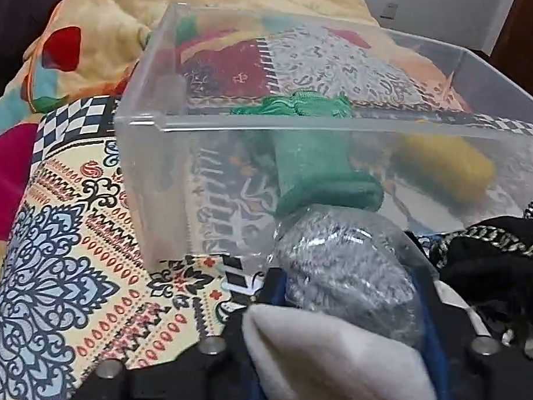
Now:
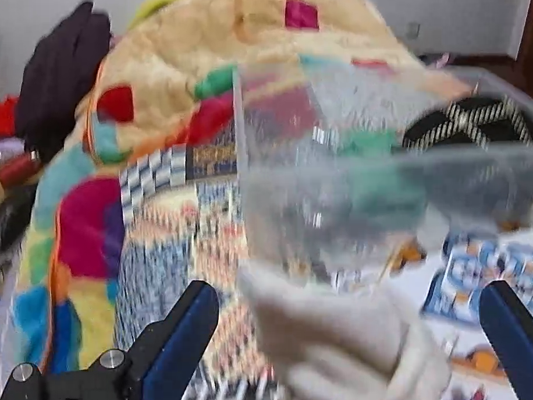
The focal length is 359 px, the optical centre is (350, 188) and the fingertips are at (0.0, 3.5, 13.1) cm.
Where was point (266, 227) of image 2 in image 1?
[159, 195]
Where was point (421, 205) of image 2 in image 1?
[373, 184]
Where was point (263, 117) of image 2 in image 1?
[206, 71]
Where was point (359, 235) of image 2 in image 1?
[287, 216]
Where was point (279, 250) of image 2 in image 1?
[178, 228]
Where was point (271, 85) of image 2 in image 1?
[224, 38]
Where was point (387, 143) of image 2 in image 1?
[336, 108]
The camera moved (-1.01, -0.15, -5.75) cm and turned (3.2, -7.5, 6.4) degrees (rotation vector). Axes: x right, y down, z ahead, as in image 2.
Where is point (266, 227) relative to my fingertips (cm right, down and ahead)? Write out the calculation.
In image 1: (159, 195)
Lens distortion: too large to triangulate
Depth ~ 18.5 cm
Right of the camera = (x - centre x) * depth / focal length = (266 - 350) * 18.5 / 359 = -4.3 cm
Down from the camera = (y - centre y) * depth / focal length = (227 - 188) * 18.5 / 359 = 2.0 cm
Offset = (right, down, depth) - fingertips = (-4.3, 2.0, 18.5) - (0.0, 3.5, 13.1) = (-4.3, -1.5, 5.4) cm
Between the fingers? no
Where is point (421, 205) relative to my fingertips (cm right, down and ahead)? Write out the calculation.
In image 1: (373, 184)
Lens distortion: small
Without the rotation = (373, 184) rotated by (-3.2, 7.5, -6.4) degrees = (421, 199)
Disparity in y = 199 - 205 = -6 px, too small to triangulate
Depth ~ 21.3 cm
Right of the camera = (x - centre x) * depth / focal length = (421 - 350) * 21.3 / 359 = 4.2 cm
Down from the camera = (y - centre y) * depth / focal length = (205 - 188) * 21.3 / 359 = 1.0 cm
Offset = (right, down, depth) - fingertips = (4.2, 1.0, 21.3) - (0.0, 3.5, 13.1) = (4.2, -2.5, 8.2) cm
Between the fingers? no
